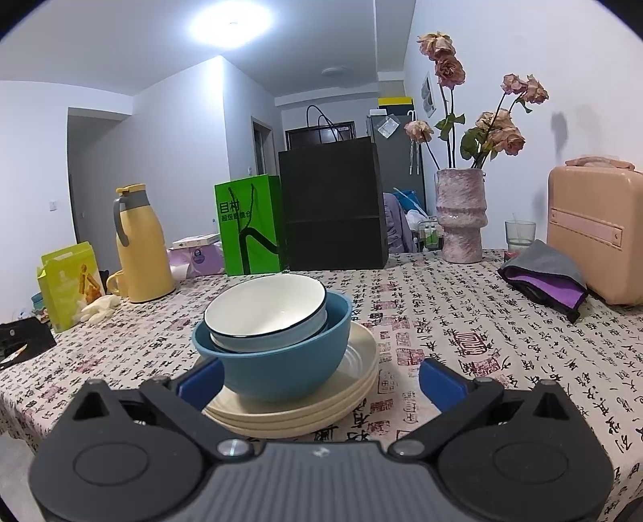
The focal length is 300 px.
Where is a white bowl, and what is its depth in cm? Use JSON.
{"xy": [269, 312], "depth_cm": 29.7}
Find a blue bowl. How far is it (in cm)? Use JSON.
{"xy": [291, 372], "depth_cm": 22.6}
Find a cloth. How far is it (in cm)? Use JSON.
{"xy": [422, 307], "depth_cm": 49.6}
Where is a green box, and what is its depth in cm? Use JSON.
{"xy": [248, 203], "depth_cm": 80.9}
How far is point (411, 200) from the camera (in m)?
2.69
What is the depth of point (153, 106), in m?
2.79
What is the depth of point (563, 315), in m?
0.38
